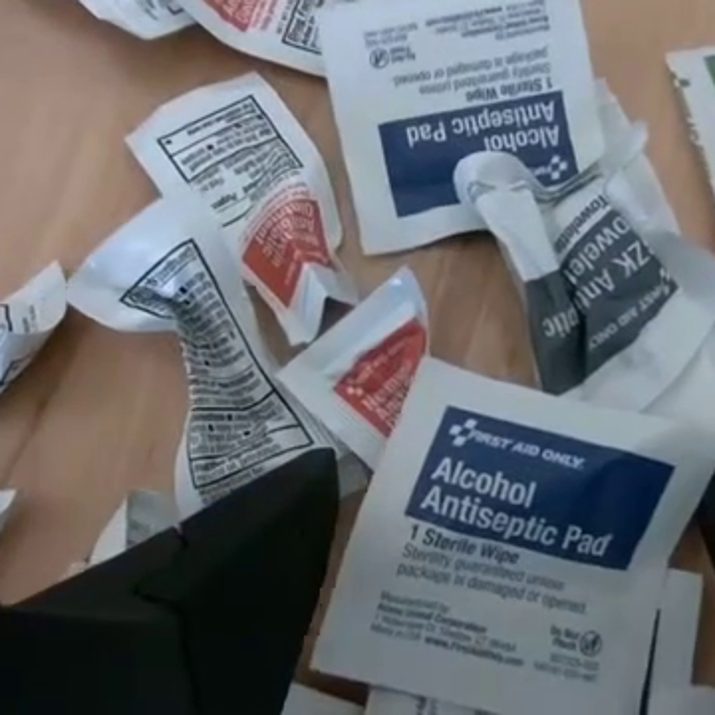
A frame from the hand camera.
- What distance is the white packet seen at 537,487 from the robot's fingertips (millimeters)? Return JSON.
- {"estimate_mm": 10}
